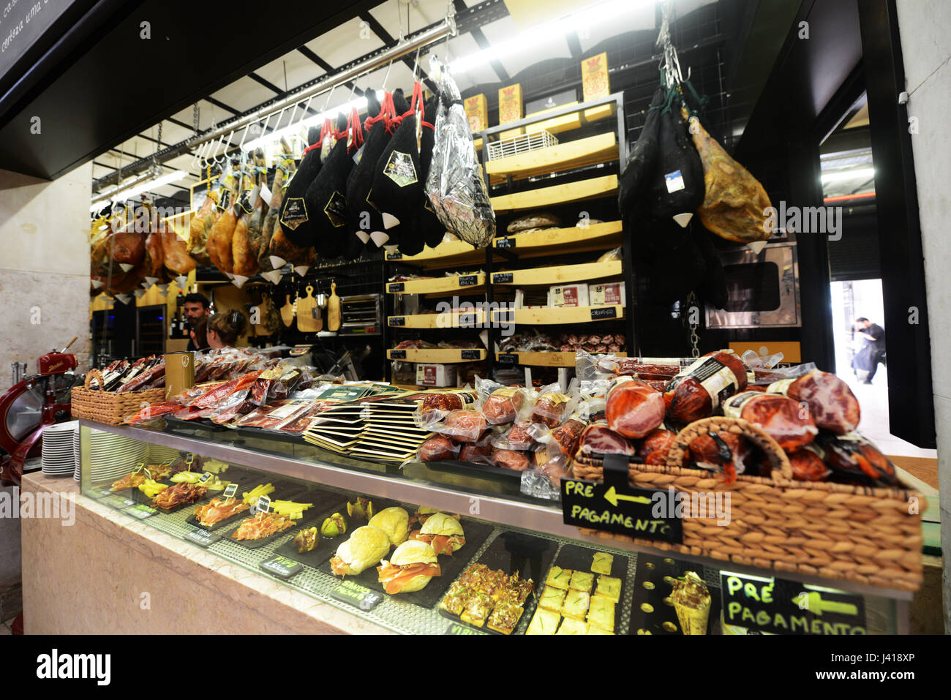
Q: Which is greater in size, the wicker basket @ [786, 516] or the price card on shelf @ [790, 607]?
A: The wicker basket.
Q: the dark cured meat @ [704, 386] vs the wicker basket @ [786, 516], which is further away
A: The dark cured meat.
